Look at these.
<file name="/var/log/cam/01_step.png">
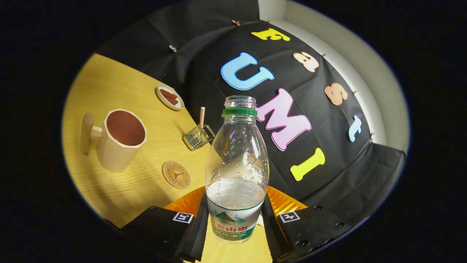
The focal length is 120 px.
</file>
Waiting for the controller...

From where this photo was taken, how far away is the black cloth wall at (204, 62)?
The camera is separated from the black cloth wall at (204, 62) by 0.706 m.
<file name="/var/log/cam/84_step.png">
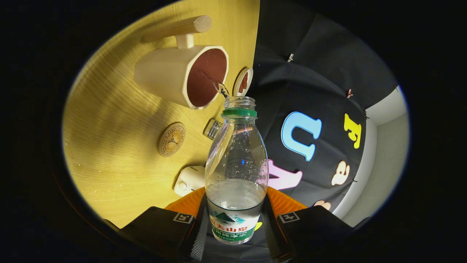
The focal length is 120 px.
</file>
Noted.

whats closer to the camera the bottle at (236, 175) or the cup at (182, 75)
Depth-wise, of the bottle at (236, 175) and the cup at (182, 75), the nearer is the cup.
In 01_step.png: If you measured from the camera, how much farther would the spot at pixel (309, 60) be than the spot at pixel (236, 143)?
The additional distance from the camera to the spot at pixel (309, 60), beyond the spot at pixel (236, 143), is 0.541 m.
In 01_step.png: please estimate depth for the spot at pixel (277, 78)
The spot at pixel (277, 78) is at a depth of 0.668 m.
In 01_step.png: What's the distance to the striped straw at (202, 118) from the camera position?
The range from the camera to the striped straw at (202, 118) is 0.396 m.
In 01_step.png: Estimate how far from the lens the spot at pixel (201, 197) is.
Looking through the camera, the spot at pixel (201, 197) is about 0.104 m away.
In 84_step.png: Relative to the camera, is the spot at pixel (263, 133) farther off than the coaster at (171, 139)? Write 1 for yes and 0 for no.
1
